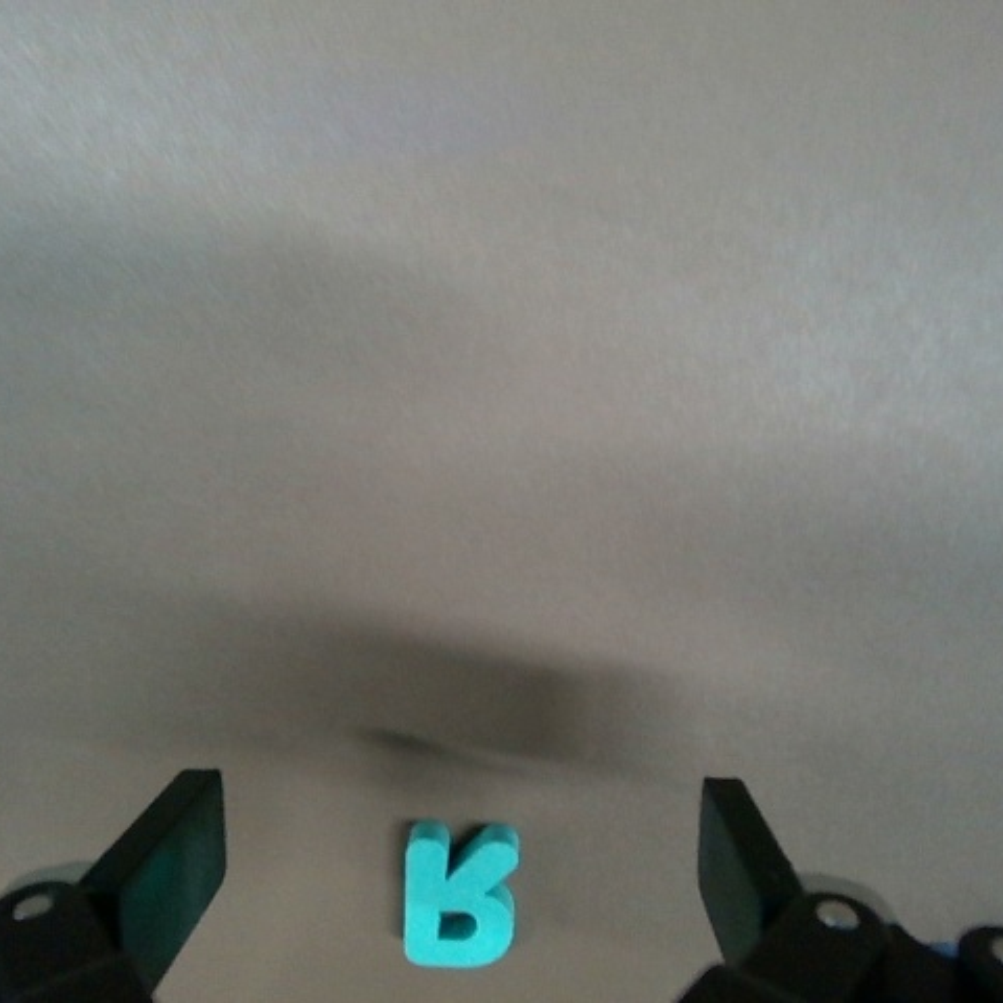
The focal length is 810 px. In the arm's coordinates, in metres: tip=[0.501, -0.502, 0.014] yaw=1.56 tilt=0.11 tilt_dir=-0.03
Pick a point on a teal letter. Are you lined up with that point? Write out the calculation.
Teal letter: at (458, 893)
Where the gripper would land: (469, 762)
Error right in the picture ≈ -0.003 m
Error up in the picture ≈ -0.028 m
Picture right, in the arm's axes = (cos(yaw), sin(yaw)) = (cos(1.56), sin(1.56)) = (0.011, 1.000)
Picture up, in the arm's axes = (-sin(yaw), cos(yaw)) = (-1.000, 0.011)
Move = error right × picture right + error up × picture up = -0.003 × (0.011, 1.000) + (-0.028) × (-1.000, 0.011) = (0.028, -0.003) m
Target = tip + move = (0.501, -0.502) + (0.028, -0.003) = (0.529, -0.505) m
Length of the move = √(0.028² + (-0.003)²) = 0.028 m
Lined up (within 0.02 m)? 0.028 ≥ 0.02, so no
